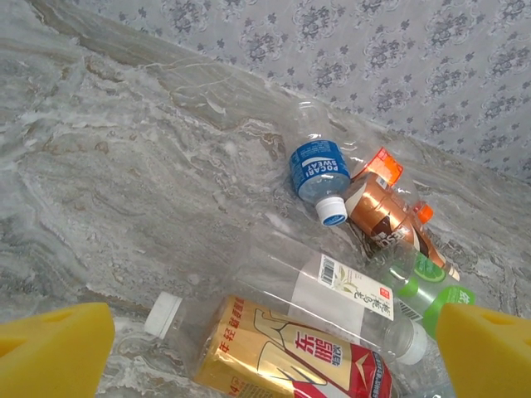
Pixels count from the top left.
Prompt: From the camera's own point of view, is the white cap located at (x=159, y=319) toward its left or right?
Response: left

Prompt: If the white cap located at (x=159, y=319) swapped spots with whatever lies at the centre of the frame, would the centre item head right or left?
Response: left

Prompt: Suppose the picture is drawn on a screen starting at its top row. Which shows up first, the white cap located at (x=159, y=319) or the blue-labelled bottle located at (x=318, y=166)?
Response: the blue-labelled bottle

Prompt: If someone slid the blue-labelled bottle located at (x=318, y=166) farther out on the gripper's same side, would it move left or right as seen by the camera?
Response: right

